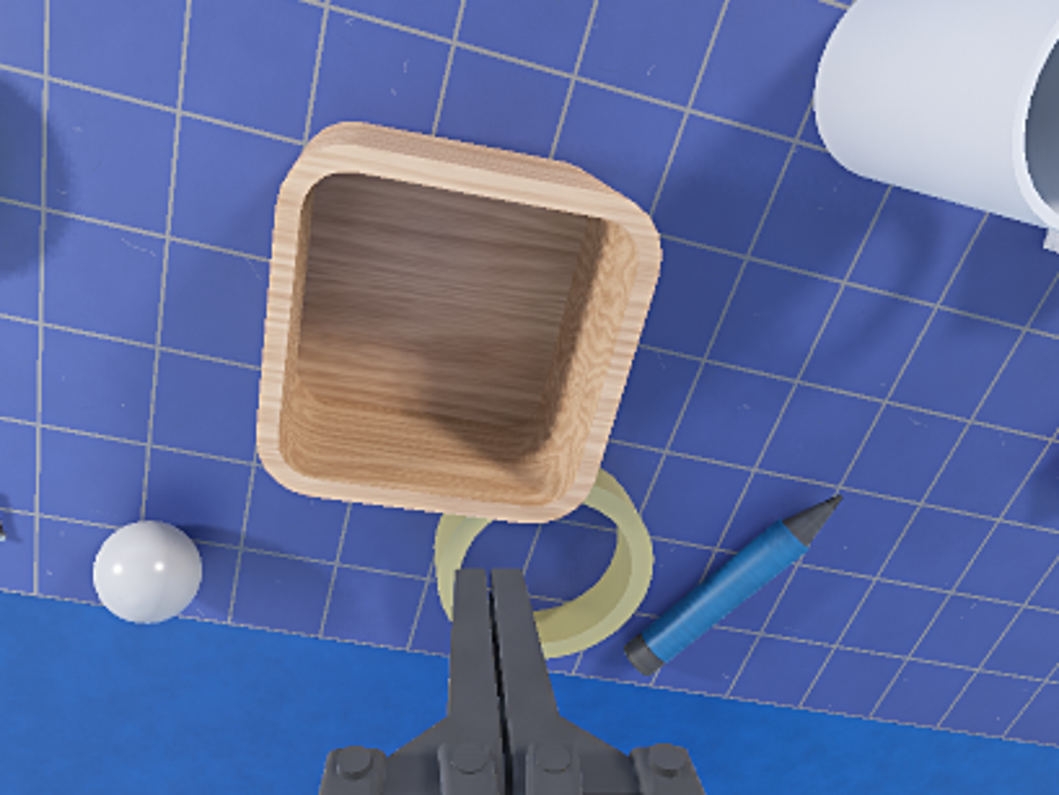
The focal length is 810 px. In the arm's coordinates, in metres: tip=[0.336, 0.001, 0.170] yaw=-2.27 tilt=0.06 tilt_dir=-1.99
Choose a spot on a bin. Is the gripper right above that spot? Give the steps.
Bin: at (449, 324)
Where the gripper would land: (430, 318)
Gap right in the picture ≈ 0.007 m
Gap up in the picture ≈ -0.003 m
Picture right, in the arm's axes = (cos(yaw), sin(yaw)) = (cos(-2.27), sin(-2.27)) = (-0.644, -0.765)
Picture up, in the arm's axes = (-sin(yaw), cos(yaw)) = (0.765, -0.644)
Move = gap right × picture right + gap up × picture up = 0.007 × (-0.644, -0.765) + (-0.003) × (0.765, -0.644) = (-0.007, -0.003) m
Goal = tip + move = (0.336, 0.001) + (-0.007, -0.003) = (0.329, -0.002) m
Length of the move = √((-0.007)² + (-0.003)²) = 0.008 m
Lined up (within 0.02 m)? 0.008 < 0.02, so yes
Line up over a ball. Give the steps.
Ball: at (148, 571)
Where the gripper would land: (430, 318)
Gap right in the picture ≈ -0.114 m
Gap up in the picture ≈ -0.089 m
Picture right, in the arm's axes = (cos(yaw), sin(yaw)) = (cos(-2.27), sin(-2.27)) = (-0.644, -0.765)
Picture up, in the arm's axes = (-sin(yaw), cos(yaw)) = (0.765, -0.644)
Move = gap right × picture right + gap up × picture up = -0.114 × (-0.644, -0.765) + (-0.089) × (0.765, -0.644) = (0.005, 0.145) m
Goal = tip + move = (0.336, 0.001) + (0.005, 0.145) = (0.341, 0.146) m
Length of the move = √(0.005² + 0.145²) = 0.145 m
Lined up to begin with (within 0.02 m)? 0.145 ≥ 0.02, so no
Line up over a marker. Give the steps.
Marker: at (726, 589)
Where the gripper would land: (430, 318)
Gap right in the picture ≈ 0.135 m
Gap up in the picture ≈ -0.127 m
Picture right, in the arm's axes = (cos(yaw), sin(yaw)) = (cos(-2.27), sin(-2.27)) = (-0.644, -0.765)
Picture up, in the arm's axes = (-sin(yaw), cos(yaw)) = (0.765, -0.644)
Move = gap right × picture right + gap up × picture up = 0.135 × (-0.644, -0.765) + (-0.127) × (0.765, -0.644) = (-0.184, -0.021) m
Goal = tip + move = (0.336, 0.001) + (-0.184, -0.021) = (0.152, -0.020) m
Length of the move = √((-0.184)² + (-0.021)²) = 0.185 m
Lined up to begin with (within 0.02 m)? 0.185 ≥ 0.02, so no
